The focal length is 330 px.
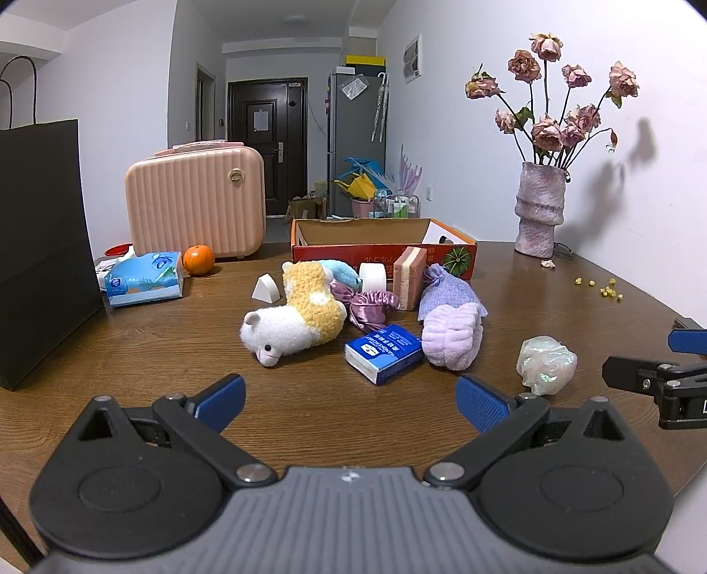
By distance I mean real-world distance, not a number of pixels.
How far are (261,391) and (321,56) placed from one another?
502.5 centimetres

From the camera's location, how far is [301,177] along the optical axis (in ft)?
15.32

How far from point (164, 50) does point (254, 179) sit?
2.64 m

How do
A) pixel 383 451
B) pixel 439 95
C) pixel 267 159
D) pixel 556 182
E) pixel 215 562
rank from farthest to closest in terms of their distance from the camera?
1. pixel 267 159
2. pixel 439 95
3. pixel 556 182
4. pixel 383 451
5. pixel 215 562

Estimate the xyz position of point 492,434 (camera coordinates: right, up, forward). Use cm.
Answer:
(3.5, -3.5, 7.3)

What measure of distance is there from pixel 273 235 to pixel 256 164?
3.25 meters

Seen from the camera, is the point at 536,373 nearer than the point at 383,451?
No

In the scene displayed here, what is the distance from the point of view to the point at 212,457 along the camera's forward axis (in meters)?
0.06

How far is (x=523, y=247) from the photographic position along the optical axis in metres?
0.77

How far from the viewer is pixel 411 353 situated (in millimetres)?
339

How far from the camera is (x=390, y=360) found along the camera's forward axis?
1.062 feet

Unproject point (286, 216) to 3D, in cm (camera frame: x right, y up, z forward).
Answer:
(-89.3, 109.3, 440.4)

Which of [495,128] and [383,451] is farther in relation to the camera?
[495,128]

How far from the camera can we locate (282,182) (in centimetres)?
465.6

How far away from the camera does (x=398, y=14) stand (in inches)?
84.04

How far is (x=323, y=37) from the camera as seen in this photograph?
11.543 ft

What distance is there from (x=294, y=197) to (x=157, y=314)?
4.63 m

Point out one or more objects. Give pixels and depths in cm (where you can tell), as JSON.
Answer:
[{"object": "purple satin scrunchie", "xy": [367, 305], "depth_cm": 38.8}, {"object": "lilac fluffy headband", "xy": [451, 336], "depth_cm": 33.0}, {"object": "black paper bag", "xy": [40, 247]}, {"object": "pink case", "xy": [195, 208], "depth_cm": 59.8}, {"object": "iridescent bath puff", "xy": [546, 364], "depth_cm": 27.5}, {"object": "blue tissue pack", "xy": [382, 353], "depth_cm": 33.1}]
